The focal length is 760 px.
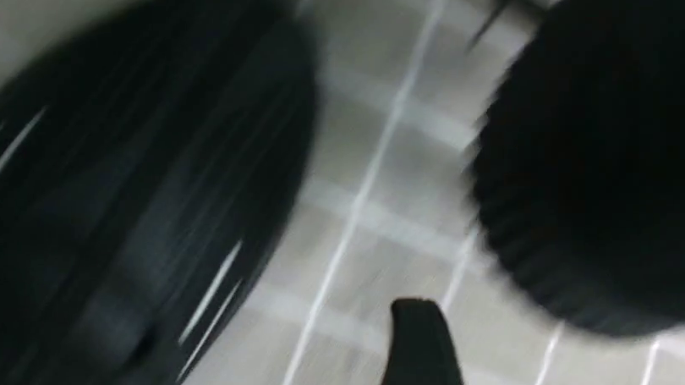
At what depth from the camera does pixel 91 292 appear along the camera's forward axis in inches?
8.74

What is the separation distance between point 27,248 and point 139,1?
0.304ft

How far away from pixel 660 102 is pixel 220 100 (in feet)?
0.418

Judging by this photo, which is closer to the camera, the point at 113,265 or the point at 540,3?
the point at 113,265

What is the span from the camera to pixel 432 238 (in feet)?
0.965

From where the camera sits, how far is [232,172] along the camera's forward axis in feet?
0.803

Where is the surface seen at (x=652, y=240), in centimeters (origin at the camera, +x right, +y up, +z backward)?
(6.7, -1.0, -17.5)

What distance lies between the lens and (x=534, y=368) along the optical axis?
30.9 cm

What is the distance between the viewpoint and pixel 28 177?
0.221m

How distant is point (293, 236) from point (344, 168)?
31 millimetres

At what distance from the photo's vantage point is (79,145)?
0.225 metres

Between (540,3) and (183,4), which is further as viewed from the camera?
(540,3)

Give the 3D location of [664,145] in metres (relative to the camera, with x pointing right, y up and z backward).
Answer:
(0.068, 0.010, -0.170)

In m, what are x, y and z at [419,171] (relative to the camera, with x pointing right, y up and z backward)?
(0.029, 0.008, -0.292)

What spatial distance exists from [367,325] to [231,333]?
0.601 ft

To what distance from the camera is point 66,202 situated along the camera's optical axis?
8.73 inches

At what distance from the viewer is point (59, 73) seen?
0.231m

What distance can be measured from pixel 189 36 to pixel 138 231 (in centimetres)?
6.4

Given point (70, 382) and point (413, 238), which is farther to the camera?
point (413, 238)

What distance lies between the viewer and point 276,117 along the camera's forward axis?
25.2 cm

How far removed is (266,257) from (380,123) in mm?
66
